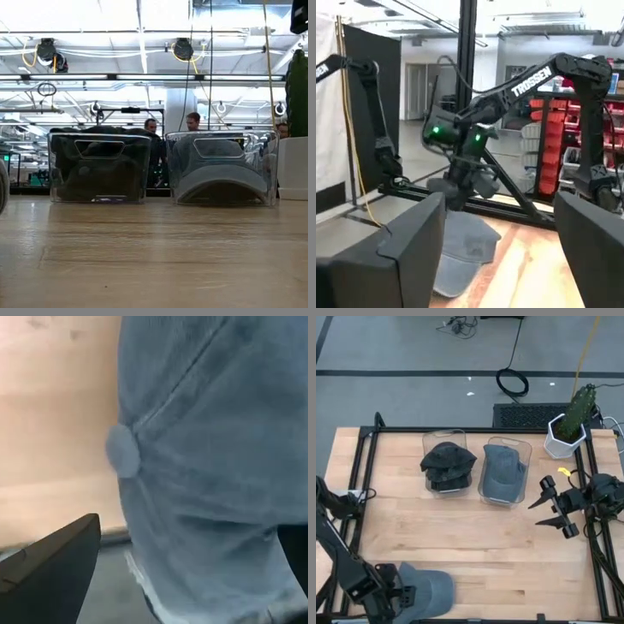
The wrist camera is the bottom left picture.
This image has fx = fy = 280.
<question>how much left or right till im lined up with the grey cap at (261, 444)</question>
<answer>Right by 2.0 cm</answer>
